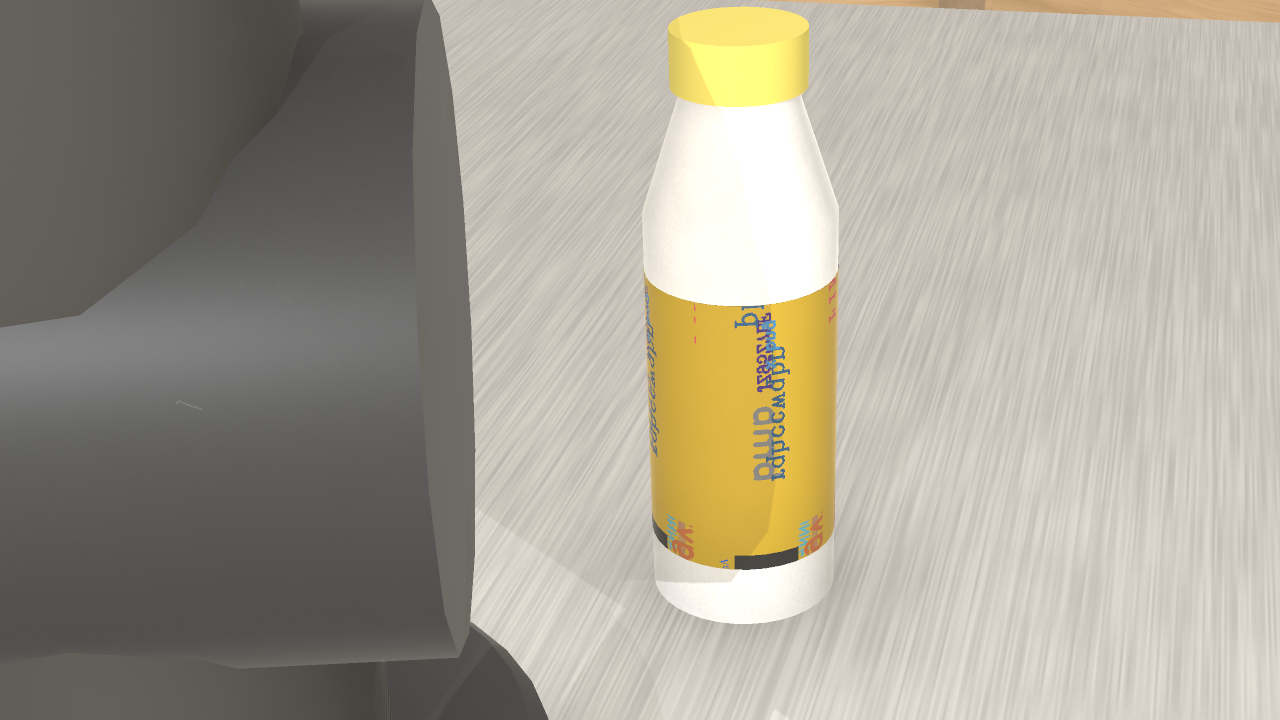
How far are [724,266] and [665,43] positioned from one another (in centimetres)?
48.1

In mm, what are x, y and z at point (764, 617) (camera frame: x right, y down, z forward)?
(29, 60, 439)

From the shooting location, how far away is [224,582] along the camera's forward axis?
0.884ft

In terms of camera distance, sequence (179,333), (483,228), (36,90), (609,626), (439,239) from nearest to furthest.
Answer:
1. (36,90)
2. (179,333)
3. (439,239)
4. (609,626)
5. (483,228)

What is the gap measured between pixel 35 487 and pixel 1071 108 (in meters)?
0.58

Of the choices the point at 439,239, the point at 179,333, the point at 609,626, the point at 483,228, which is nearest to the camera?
the point at 179,333

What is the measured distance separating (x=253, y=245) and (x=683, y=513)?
194 mm

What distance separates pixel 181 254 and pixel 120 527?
39 mm

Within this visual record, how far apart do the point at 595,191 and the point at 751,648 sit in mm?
298

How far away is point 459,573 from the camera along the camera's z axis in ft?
1.00

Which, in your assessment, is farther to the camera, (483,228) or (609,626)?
(483,228)

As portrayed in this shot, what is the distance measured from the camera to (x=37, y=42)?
23.0 centimetres

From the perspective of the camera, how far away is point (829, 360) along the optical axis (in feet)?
1.39

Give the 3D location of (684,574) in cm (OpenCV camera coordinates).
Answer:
(1.0, 5.0, 44.0)

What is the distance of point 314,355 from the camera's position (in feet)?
0.84

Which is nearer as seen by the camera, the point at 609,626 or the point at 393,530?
the point at 393,530

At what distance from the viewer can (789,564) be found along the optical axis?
0.43 metres

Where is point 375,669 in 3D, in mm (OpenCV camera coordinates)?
(-47, 55, 332)

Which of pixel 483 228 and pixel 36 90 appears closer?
pixel 36 90

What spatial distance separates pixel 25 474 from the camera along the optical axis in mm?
258

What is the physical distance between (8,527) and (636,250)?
39.8 centimetres

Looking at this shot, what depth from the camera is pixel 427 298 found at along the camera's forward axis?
0.27 m

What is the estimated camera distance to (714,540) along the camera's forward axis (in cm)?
43.1
